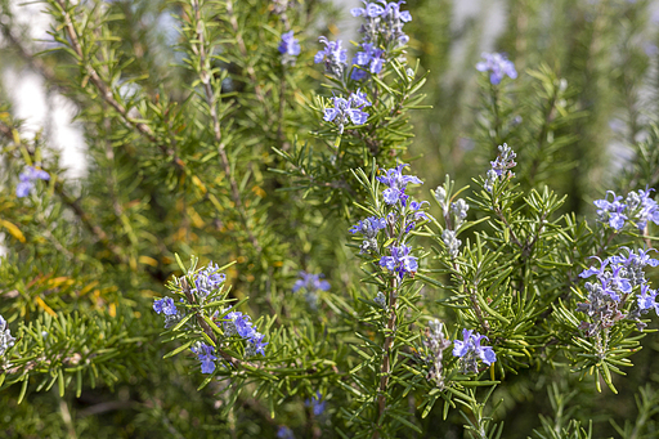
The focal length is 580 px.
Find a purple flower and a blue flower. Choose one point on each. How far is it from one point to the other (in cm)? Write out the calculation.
Purple flower: at (348, 111), depth ≈ 28.5 cm
Blue flower: at (397, 184), depth ≈ 26.9 cm
Gap across the image ≈ 4.3 cm
Depth gap = 28.5 − 26.9 = 1.6 cm
Straight-line distance = √(gap across the image² + depth gap²) = √(4.3² + 1.6²) = 4.6 cm
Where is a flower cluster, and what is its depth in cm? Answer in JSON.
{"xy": [435, 352], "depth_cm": 25.6}
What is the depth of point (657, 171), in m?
0.366
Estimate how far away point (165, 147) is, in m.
0.391
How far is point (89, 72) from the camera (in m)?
0.362
